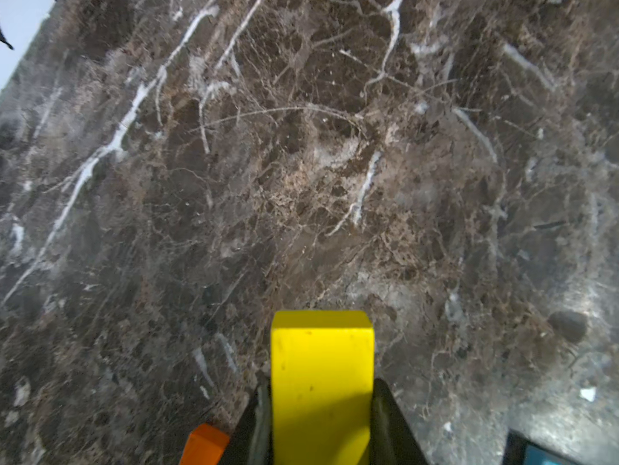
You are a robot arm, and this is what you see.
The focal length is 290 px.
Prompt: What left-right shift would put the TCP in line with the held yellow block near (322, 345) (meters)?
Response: Right by 0.002 metres.

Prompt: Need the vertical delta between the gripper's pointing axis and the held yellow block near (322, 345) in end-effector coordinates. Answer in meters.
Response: Up by 0.024 metres.

